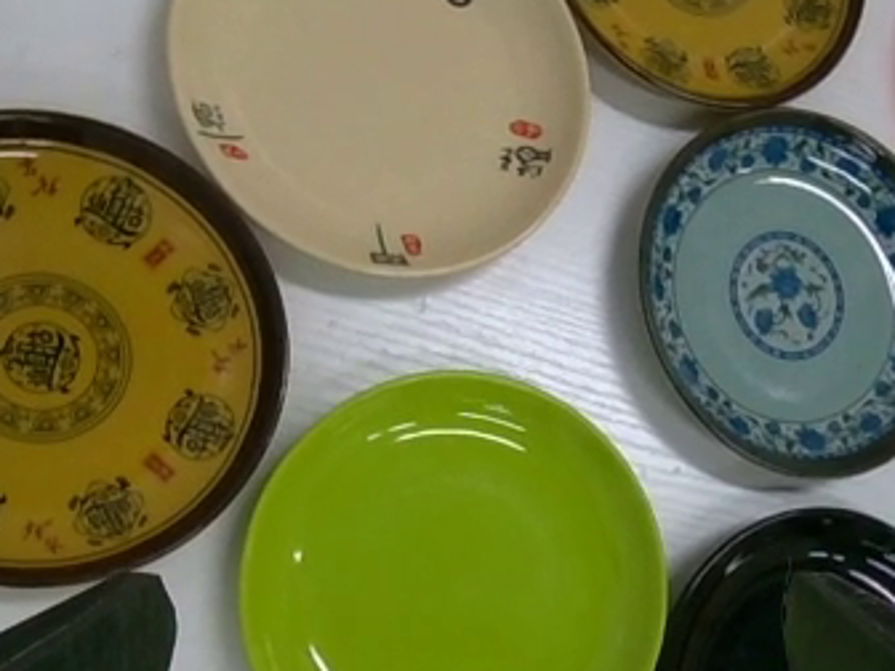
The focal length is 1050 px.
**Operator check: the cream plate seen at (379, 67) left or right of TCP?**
left

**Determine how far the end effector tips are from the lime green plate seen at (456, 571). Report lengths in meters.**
approximately 0.222 m

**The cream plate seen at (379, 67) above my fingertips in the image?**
yes

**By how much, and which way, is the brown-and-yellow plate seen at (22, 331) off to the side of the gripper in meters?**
left by 0.151 m

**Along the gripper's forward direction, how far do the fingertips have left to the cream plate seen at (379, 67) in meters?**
approximately 0.273 m

